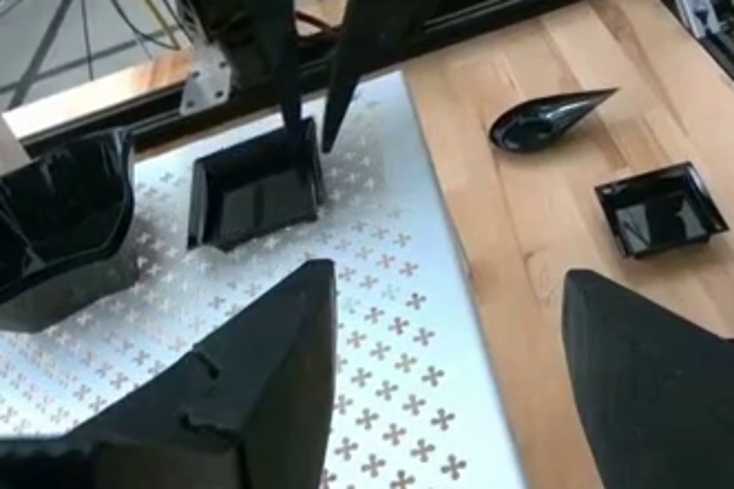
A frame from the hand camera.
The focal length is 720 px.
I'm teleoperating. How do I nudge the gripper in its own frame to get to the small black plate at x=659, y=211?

right 15.1 cm, then down 11.3 cm, then forward 29.9 cm

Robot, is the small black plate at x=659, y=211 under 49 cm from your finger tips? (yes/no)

yes

